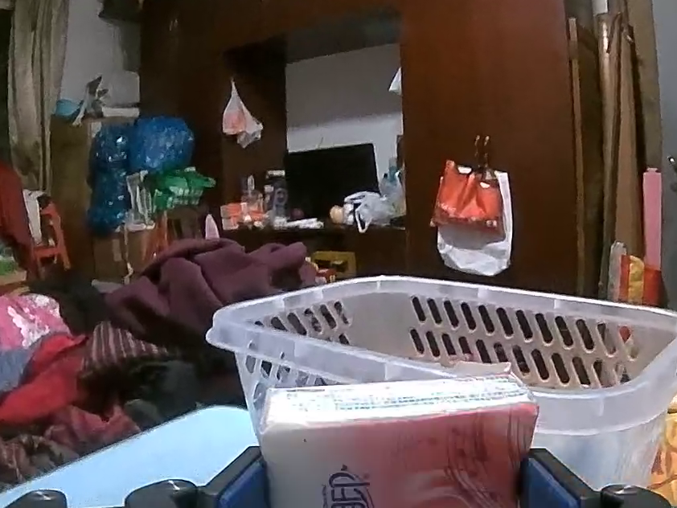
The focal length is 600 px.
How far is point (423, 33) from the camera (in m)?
2.493
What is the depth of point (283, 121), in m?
3.539
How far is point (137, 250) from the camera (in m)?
3.057
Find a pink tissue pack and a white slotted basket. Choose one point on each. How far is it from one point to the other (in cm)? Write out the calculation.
Pink tissue pack: at (394, 481), depth ≈ 12.5 cm
White slotted basket: at (604, 369), depth ≈ 39.9 cm
Gap in the image plane ≈ 14.3 cm
Depth gap = 39.9 − 12.5 = 27.4 cm
Distance = √(gap in the image plane² + depth gap²) = √(14.3² + 27.4²) = 30.9 cm
